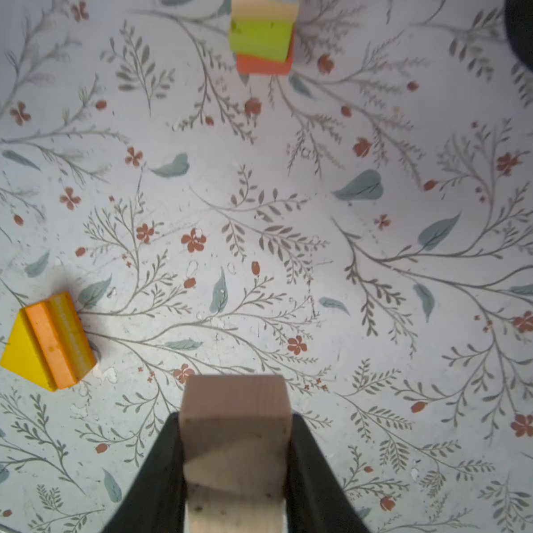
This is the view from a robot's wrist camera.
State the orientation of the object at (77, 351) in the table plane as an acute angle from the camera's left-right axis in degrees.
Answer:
71
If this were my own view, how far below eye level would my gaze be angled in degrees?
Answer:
80
